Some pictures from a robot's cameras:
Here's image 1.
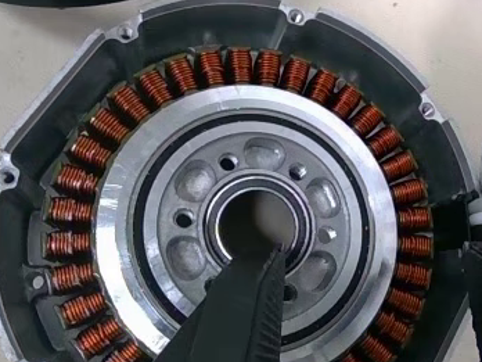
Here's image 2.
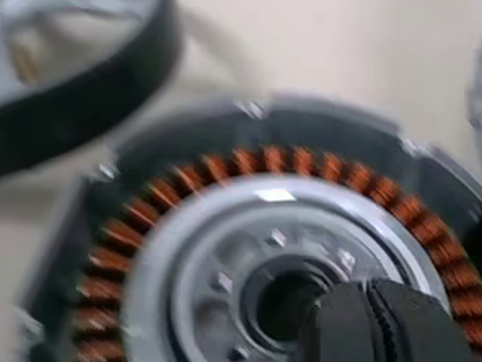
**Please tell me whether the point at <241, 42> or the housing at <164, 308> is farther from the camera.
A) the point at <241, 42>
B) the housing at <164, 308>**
A

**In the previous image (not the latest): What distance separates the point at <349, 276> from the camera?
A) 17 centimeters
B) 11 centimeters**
B

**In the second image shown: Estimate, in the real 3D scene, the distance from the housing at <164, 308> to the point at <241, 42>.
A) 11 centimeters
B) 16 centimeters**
A

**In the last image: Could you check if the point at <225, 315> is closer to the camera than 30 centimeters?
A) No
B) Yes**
B

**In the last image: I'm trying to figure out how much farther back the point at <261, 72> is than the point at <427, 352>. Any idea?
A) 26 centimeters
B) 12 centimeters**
B

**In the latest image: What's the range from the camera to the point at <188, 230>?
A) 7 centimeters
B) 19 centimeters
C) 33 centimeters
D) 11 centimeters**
D

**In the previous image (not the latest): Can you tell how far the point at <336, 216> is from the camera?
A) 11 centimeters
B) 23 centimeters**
A

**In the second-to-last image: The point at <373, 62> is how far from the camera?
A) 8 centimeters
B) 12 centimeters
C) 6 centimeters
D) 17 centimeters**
B

